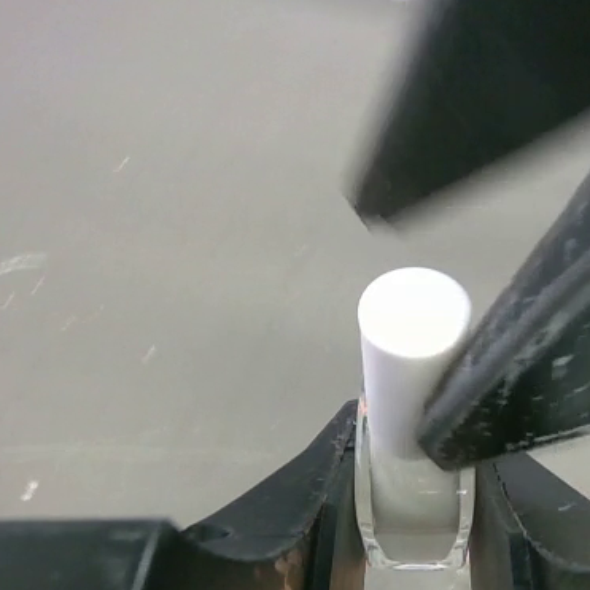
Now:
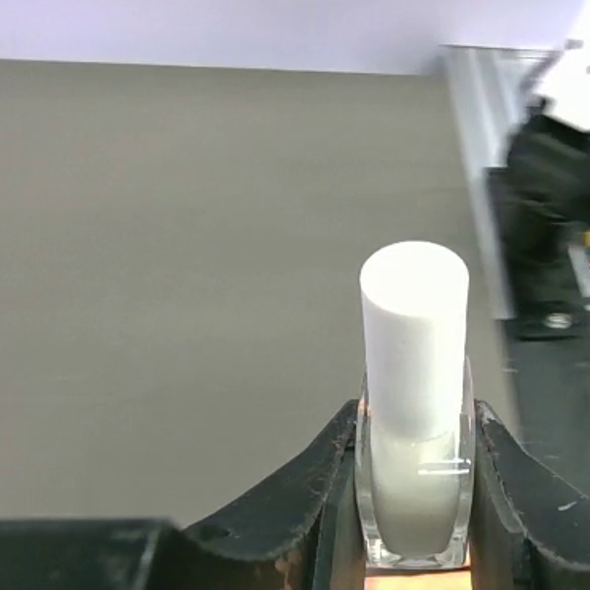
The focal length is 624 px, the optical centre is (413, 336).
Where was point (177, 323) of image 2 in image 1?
[360, 247]
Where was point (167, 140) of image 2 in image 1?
[392, 69]
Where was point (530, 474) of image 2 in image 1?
on the gripper
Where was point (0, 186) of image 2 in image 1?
[236, 79]
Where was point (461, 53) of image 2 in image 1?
out of view
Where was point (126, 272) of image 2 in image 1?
[326, 186]
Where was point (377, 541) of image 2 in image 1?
moved
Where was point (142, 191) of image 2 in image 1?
[358, 113]
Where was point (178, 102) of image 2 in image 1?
[411, 34]
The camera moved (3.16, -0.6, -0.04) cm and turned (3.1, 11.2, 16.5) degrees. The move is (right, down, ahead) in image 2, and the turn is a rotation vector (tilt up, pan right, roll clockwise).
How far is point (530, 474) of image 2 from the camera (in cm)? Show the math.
In image 1: it moves with the camera, so can't triangulate
Depth ~ 10.1 cm
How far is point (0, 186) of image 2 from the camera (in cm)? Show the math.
In image 1: (236, 79)
Lens distortion: too large to triangulate
Depth ~ 54.6 cm
